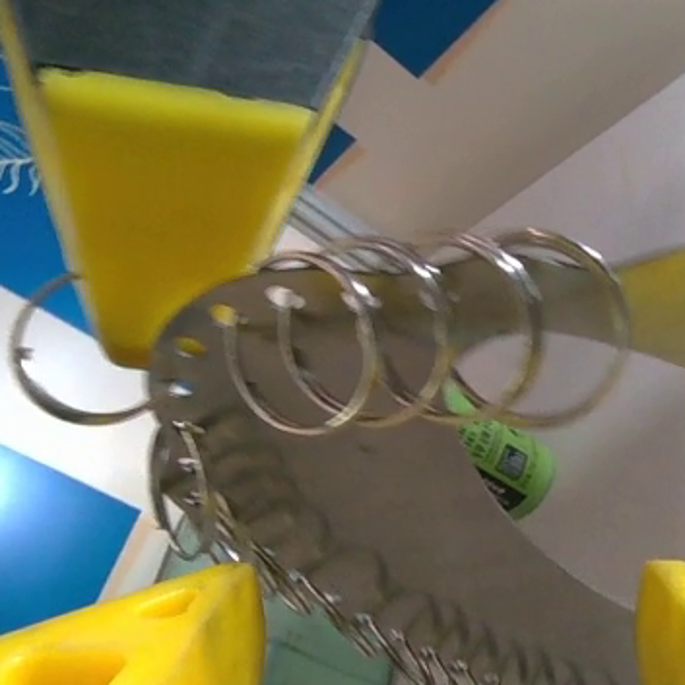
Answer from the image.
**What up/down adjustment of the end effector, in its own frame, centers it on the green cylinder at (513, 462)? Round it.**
0.19 meters down

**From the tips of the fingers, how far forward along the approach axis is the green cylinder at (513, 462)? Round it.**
About 0.29 meters

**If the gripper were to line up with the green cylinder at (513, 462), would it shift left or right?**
Right

